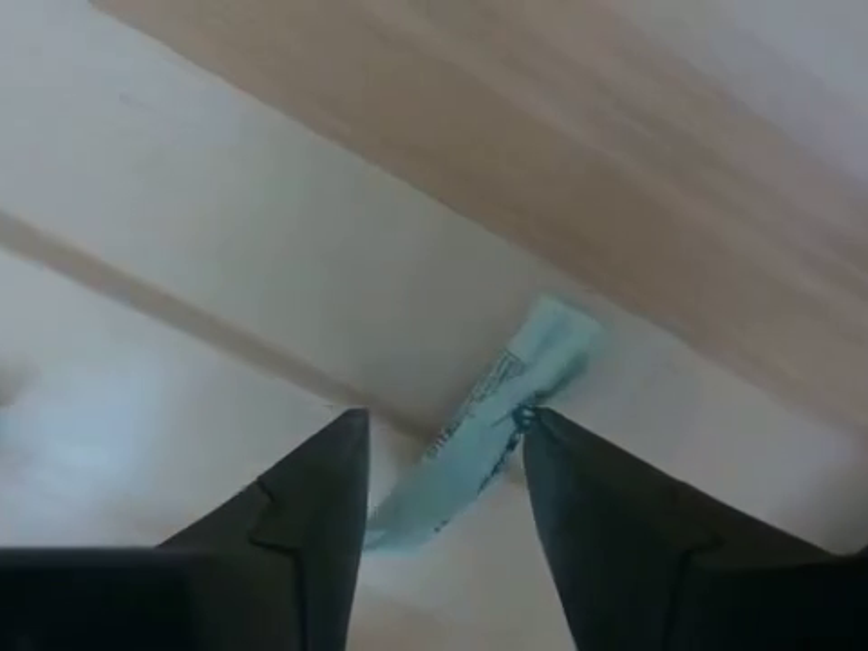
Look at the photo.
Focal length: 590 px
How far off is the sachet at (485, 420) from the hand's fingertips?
Distance from the claw tips to the sachet at (485, 420) is estimated at 1 cm.

